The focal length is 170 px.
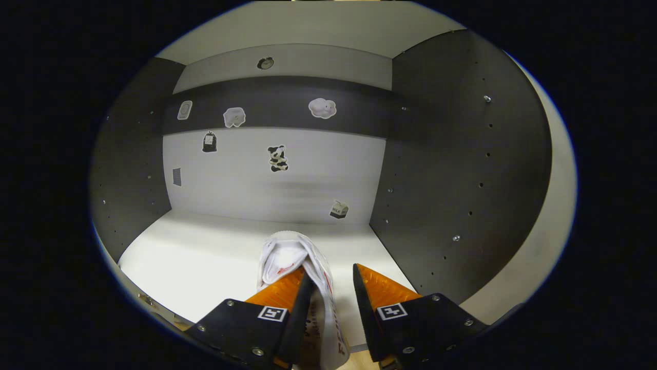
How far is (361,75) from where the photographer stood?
9.42 inches

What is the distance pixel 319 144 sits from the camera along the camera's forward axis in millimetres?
284

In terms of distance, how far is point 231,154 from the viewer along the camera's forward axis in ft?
0.86

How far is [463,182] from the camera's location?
0.397 ft

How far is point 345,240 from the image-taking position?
0.30 m

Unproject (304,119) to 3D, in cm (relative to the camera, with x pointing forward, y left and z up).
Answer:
(26.3, 4.3, 13.8)

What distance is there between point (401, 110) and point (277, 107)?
21.6cm

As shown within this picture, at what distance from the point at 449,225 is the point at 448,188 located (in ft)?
0.15

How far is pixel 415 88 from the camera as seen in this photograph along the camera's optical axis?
182 mm

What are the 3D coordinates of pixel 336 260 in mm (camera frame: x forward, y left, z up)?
(241, -13, -131)

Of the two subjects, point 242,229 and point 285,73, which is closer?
point 285,73

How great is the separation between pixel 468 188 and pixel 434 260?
0.10 m

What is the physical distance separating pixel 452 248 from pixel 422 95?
22.7 centimetres

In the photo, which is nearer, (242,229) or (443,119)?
(443,119)

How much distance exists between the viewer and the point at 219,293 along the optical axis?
0.13m

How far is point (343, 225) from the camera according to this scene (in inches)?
13.98

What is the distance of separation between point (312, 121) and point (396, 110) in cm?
15.6

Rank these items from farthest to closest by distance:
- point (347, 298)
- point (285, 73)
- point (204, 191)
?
1. point (204, 191)
2. point (285, 73)
3. point (347, 298)

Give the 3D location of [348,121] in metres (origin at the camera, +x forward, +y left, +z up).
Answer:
(0.274, -0.036, 0.139)

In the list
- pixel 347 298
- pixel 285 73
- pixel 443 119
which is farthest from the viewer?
pixel 285 73

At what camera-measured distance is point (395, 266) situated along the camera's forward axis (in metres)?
0.22

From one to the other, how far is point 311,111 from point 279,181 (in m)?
0.16

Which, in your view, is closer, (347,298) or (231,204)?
(347,298)
